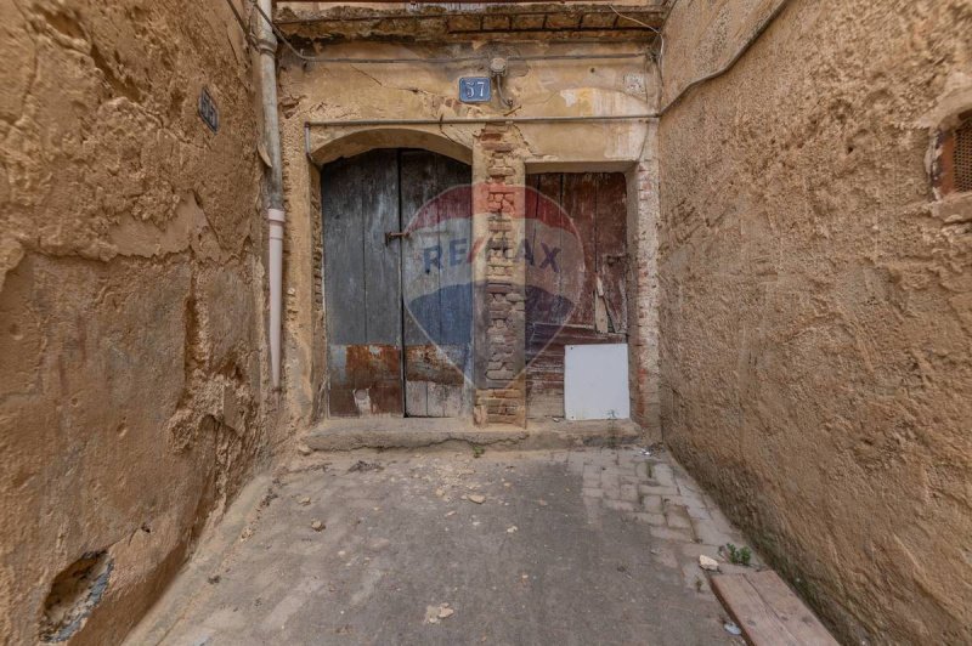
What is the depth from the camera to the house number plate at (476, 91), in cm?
311.3
